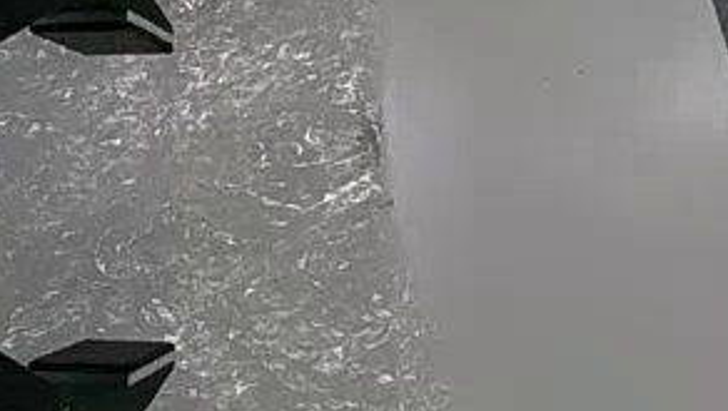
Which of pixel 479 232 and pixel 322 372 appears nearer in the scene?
pixel 322 372

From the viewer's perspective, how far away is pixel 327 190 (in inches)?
10.16

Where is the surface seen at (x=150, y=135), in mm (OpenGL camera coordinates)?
(-92, 30, -243)

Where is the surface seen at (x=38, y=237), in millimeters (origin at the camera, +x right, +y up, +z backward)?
(-127, -13, -224)

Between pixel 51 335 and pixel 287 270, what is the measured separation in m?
0.092

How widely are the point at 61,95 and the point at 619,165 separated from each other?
0.967 feet

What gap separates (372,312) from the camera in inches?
9.97

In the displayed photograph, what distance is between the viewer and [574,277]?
295mm

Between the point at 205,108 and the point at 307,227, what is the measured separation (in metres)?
0.072

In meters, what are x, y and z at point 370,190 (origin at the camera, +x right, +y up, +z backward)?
(0.004, 0.007, -0.265)

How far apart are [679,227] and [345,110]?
0.717 ft

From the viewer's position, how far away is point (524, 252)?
0.291 metres

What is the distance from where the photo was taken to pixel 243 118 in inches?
10.06

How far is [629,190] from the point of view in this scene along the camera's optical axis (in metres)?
0.316

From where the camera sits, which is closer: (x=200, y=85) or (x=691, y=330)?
(x=200, y=85)

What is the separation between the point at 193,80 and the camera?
0.833 feet

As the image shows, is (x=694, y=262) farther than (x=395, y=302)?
Yes

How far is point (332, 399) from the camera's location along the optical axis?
9.20 inches

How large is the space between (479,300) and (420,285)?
35mm

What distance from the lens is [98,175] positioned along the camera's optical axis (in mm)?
234

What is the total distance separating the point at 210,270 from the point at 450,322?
11.8cm
